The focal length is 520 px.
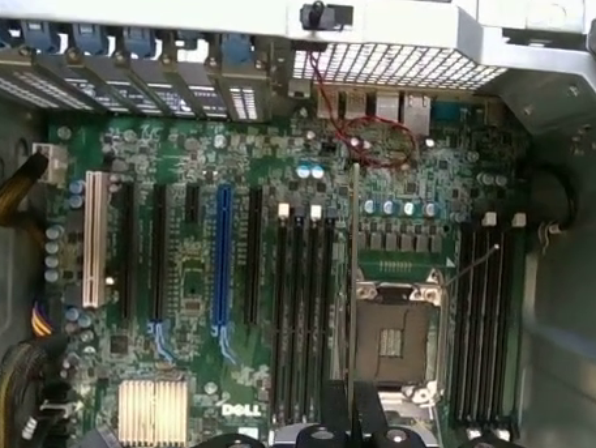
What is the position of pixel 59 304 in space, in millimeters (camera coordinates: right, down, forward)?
(-156, 53, 334)

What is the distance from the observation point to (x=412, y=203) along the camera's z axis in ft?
1.141

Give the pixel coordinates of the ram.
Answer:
(355, 323)

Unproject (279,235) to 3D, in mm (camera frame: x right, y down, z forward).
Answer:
(-12, 8, 341)

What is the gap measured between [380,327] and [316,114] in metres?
0.149

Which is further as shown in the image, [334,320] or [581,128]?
[334,320]

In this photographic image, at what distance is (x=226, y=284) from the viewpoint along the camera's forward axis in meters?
0.334

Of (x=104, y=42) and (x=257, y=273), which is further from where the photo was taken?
(x=257, y=273)

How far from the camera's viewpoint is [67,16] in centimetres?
18.8

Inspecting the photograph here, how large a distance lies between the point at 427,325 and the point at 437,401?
5.4 centimetres

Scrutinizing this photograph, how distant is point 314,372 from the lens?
343 mm

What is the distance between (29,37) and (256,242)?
0.571 ft

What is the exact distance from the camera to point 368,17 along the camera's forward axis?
195 millimetres

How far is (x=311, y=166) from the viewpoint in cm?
34.4

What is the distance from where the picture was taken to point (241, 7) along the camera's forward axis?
0.629 feet

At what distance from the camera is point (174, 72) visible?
0.239m

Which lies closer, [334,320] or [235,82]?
[235,82]

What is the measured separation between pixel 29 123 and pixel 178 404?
20.4 centimetres
